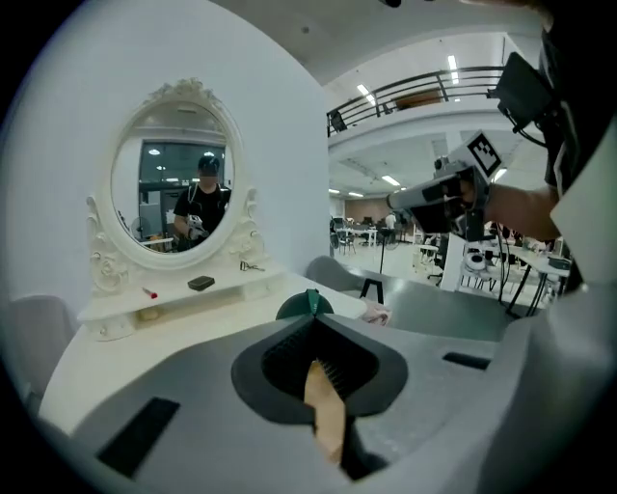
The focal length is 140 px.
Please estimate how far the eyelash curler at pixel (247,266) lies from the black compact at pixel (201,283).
About 192 mm.
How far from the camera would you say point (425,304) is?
About 1546 mm.
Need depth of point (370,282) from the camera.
About 938 mm.
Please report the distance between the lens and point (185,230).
About 418 mm.
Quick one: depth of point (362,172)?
About 4052 mm.
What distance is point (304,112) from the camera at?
About 688 mm.
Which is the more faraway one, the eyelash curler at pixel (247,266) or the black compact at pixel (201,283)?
The eyelash curler.
